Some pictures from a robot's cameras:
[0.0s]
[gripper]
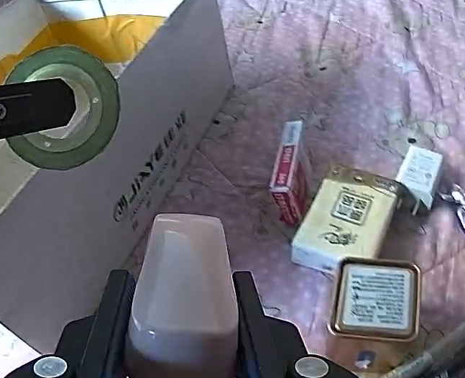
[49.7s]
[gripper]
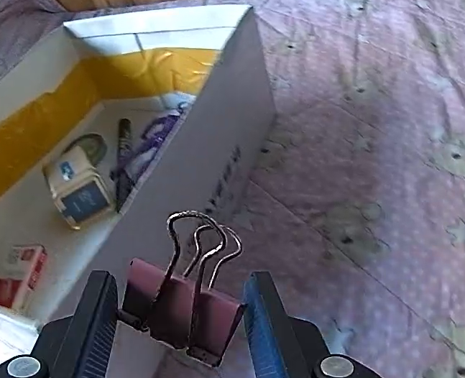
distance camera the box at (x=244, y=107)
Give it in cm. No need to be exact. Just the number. 35
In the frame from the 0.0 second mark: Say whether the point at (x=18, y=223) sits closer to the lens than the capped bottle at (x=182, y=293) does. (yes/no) no
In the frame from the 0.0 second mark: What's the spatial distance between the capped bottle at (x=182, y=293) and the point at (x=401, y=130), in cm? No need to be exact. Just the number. 31
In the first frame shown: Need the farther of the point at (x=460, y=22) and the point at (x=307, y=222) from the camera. point at (x=460, y=22)
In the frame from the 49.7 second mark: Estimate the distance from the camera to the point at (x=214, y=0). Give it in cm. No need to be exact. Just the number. 67
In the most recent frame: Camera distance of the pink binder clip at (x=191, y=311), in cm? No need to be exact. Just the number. 11
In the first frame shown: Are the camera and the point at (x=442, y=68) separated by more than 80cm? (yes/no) no
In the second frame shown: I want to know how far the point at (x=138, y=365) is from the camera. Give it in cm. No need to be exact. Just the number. 25
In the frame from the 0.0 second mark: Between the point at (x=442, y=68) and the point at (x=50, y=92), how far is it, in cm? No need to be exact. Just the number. 39
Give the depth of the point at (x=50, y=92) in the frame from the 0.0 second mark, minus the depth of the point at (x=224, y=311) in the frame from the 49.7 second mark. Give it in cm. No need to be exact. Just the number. 4
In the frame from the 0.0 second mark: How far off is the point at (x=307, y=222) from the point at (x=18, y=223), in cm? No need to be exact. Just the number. 17
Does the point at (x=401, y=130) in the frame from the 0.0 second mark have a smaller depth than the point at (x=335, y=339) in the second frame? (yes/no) no
